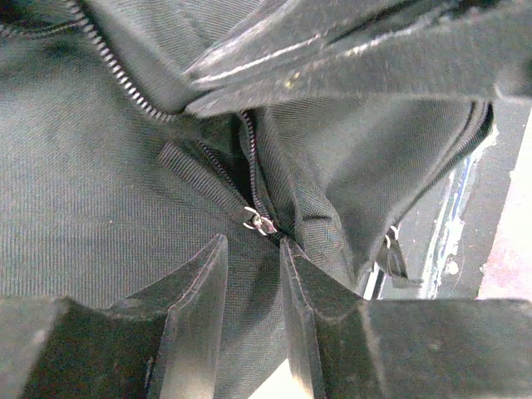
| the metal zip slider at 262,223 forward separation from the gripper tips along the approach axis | 0.3in. |
